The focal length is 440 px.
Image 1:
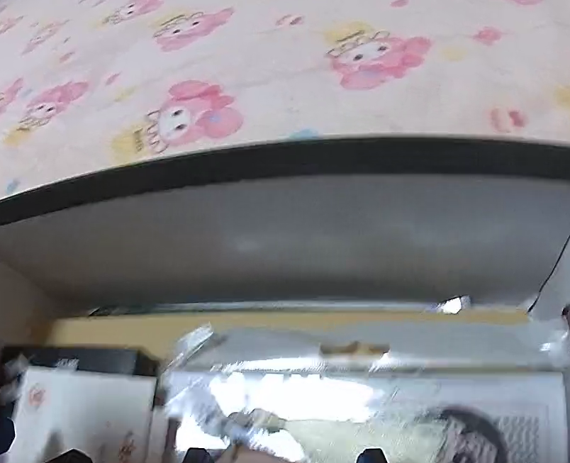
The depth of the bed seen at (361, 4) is 376 mm.
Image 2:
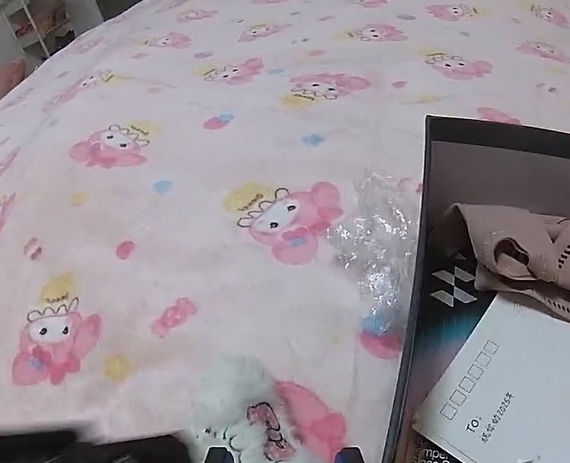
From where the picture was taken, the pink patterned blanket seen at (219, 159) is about 401 mm away.
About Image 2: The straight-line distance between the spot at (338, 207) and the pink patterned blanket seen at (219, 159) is 133 mm.
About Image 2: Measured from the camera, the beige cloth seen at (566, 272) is 190 mm away.
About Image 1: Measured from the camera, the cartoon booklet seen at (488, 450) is 124 mm away.
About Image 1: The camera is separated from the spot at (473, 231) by 162 mm.
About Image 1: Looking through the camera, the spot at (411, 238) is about 172 mm away.
